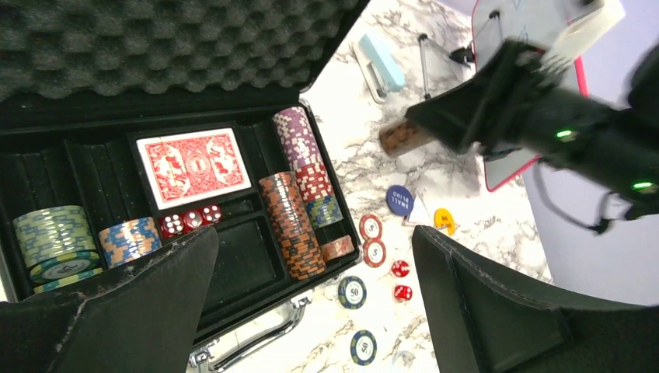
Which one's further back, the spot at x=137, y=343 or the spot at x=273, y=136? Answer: The spot at x=273, y=136.
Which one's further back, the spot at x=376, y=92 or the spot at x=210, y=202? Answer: The spot at x=376, y=92.
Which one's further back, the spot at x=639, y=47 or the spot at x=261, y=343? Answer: The spot at x=639, y=47.
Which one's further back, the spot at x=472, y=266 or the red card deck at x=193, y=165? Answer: The red card deck at x=193, y=165.
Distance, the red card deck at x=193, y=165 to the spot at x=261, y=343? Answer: 0.184 m.
